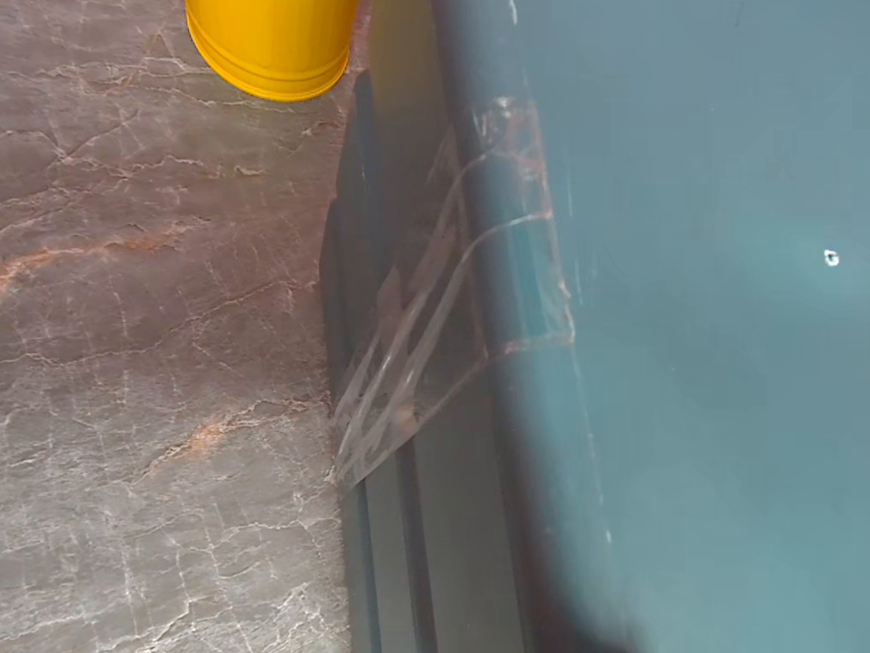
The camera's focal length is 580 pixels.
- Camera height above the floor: 313 mm
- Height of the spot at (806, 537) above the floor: 222 mm
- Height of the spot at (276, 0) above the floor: 67 mm
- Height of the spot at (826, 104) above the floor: 222 mm
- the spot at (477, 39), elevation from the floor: 224 mm
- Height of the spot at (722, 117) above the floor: 222 mm
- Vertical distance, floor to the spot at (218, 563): 0 mm
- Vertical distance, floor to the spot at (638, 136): 222 mm
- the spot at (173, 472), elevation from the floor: 0 mm
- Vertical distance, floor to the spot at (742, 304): 222 mm
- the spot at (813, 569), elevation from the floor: 222 mm
